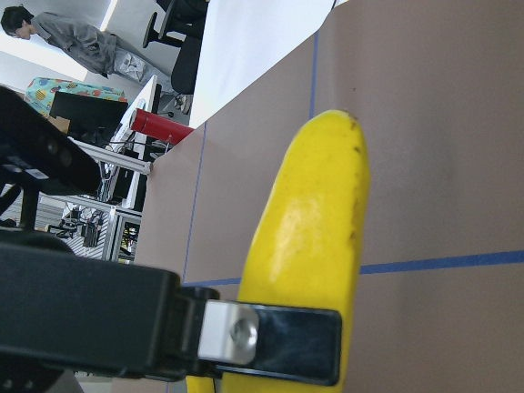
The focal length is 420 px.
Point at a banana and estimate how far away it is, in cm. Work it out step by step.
Location: (302, 263)
Edges: (245, 268), (354, 285)
Size in the image = √((354 - 245)² + (285 - 268)²) = 110 px
Physical size ≈ 4.1 cm
Depth = focal length · physical size / size in the image = 420 · 4.1 / 110 = 15.7 cm
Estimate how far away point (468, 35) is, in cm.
42.9
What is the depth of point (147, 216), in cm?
125.0
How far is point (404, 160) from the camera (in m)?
0.466
